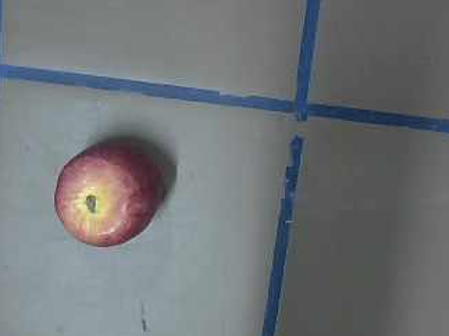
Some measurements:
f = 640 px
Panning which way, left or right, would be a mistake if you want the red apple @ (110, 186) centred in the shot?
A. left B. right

B

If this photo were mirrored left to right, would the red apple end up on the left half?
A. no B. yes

A

